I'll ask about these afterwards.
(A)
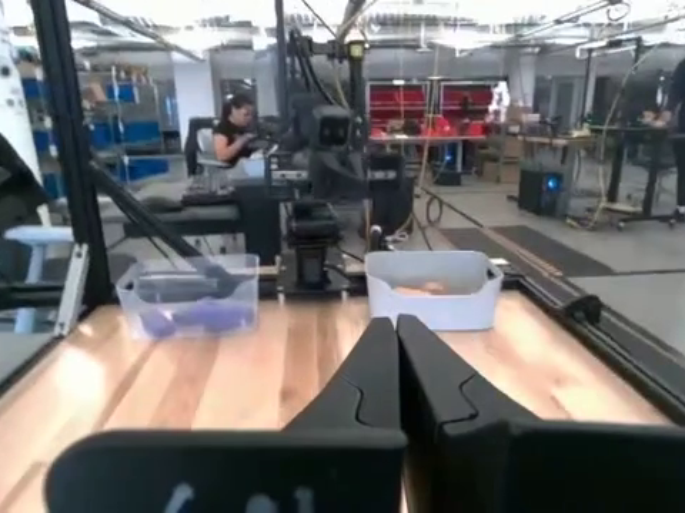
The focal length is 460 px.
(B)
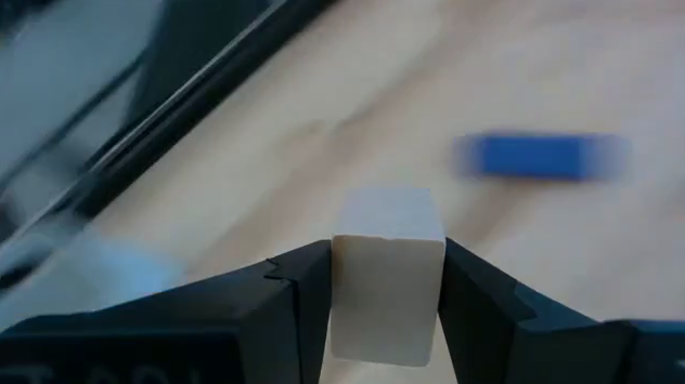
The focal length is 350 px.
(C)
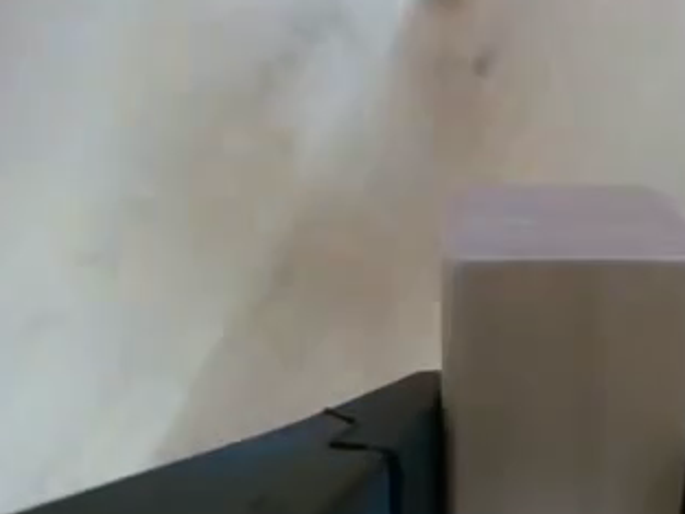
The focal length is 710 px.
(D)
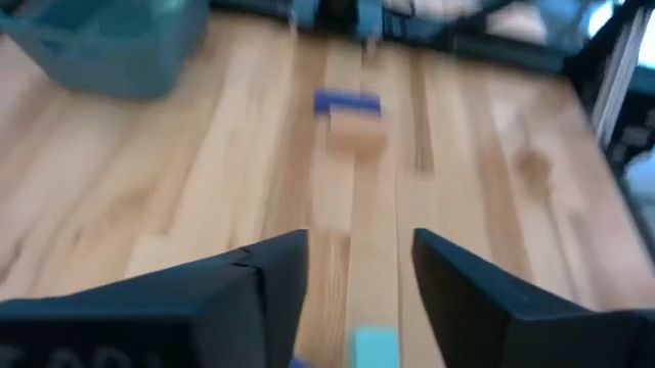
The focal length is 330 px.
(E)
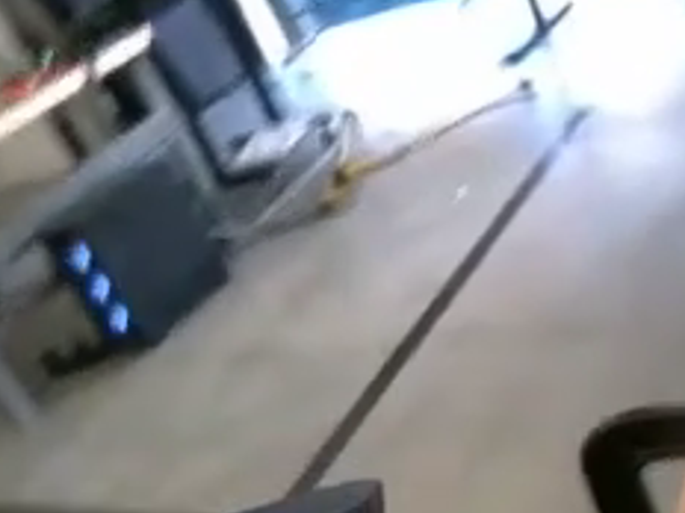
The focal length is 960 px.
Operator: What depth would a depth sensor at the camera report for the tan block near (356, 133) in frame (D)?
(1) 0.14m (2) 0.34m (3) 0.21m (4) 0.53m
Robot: (2)
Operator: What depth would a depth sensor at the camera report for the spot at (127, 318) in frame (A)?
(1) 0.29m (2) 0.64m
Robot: (2)
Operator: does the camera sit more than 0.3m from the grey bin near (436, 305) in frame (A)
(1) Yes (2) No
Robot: (1)
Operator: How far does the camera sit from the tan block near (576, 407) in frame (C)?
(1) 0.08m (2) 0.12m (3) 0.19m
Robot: (1)
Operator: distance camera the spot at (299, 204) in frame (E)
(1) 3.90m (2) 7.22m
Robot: (1)
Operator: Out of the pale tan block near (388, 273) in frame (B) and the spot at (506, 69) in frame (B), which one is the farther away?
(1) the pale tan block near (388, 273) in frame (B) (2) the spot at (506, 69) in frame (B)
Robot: (2)
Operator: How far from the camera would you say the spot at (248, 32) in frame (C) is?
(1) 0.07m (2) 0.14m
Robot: (2)
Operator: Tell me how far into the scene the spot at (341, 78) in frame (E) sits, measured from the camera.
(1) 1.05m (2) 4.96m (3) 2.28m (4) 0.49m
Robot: (2)
